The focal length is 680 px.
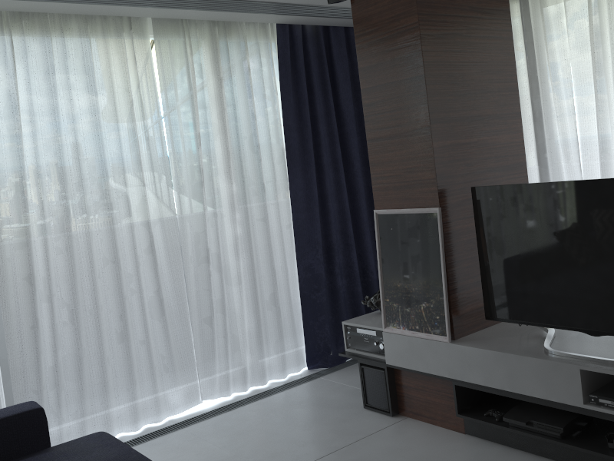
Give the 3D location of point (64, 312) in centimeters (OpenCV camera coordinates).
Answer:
(-142, 48, 405)

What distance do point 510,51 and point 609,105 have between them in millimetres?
868

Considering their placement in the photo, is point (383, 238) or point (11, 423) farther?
point (383, 238)

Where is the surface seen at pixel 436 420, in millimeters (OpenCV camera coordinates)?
(712, 1042, 3765)

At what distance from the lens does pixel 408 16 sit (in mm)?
3456

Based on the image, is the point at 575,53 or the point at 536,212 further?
the point at 575,53

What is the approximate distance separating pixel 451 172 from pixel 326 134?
70.4 inches

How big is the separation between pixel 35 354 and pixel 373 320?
197 cm

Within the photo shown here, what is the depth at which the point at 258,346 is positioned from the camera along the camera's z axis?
482 centimetres

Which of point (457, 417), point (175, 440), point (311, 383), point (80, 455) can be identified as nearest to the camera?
point (80, 455)

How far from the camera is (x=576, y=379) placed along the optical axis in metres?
2.95

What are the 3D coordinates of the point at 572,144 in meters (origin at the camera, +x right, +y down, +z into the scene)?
(1.78, -0.57, 4.47)

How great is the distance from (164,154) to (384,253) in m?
1.58

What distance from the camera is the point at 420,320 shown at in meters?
3.69

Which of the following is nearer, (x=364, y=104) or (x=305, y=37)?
(x=364, y=104)

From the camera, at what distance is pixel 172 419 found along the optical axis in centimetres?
442

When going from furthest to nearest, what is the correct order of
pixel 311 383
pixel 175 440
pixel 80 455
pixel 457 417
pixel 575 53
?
1. pixel 311 383
2. pixel 575 53
3. pixel 175 440
4. pixel 457 417
5. pixel 80 455

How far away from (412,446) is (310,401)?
102cm

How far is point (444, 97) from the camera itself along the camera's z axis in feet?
11.6

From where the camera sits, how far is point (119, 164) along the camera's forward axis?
4.21 m

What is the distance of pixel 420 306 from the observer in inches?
145

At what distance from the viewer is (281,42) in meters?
4.91

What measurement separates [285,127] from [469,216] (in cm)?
179
